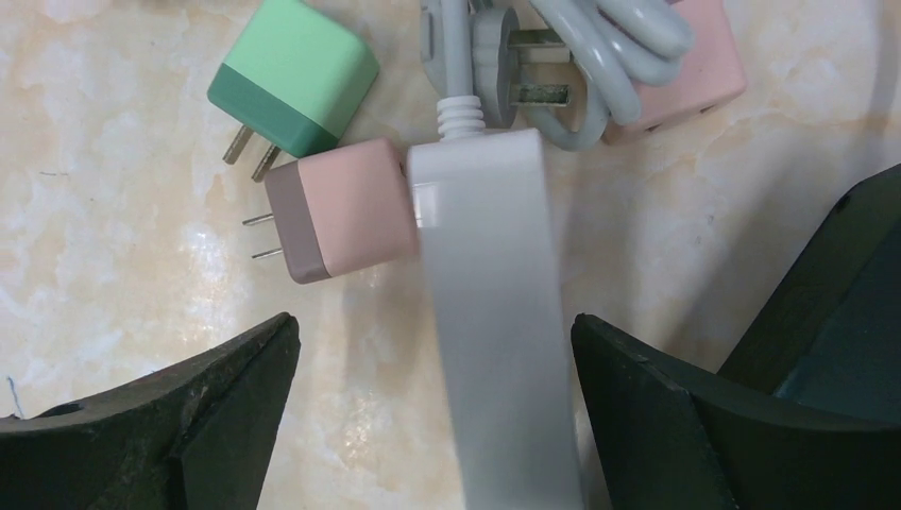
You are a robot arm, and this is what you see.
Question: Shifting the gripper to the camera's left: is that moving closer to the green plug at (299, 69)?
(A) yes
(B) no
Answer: (A)

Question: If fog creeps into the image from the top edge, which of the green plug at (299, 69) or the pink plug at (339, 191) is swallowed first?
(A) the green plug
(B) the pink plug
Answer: (A)

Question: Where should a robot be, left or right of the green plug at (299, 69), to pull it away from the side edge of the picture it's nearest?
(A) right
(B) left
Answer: (A)

